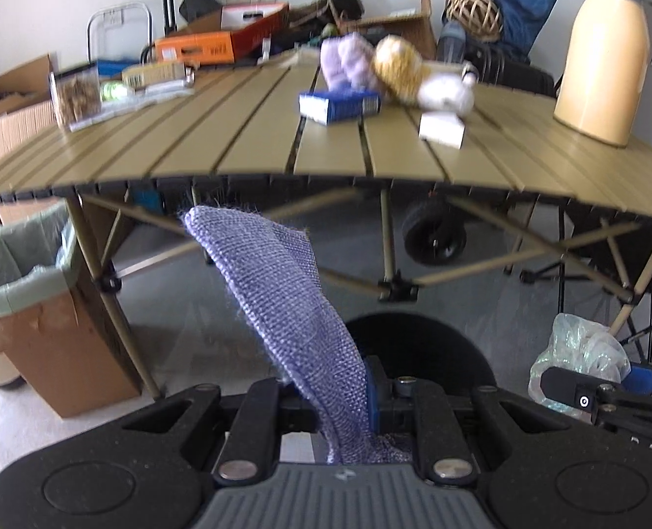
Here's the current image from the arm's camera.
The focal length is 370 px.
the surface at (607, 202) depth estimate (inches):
10
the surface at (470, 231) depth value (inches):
44
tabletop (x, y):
(251, 141)
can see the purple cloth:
yes
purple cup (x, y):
no purple cup visible
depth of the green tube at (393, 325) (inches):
no green tube in this image
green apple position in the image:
can't see any green apple
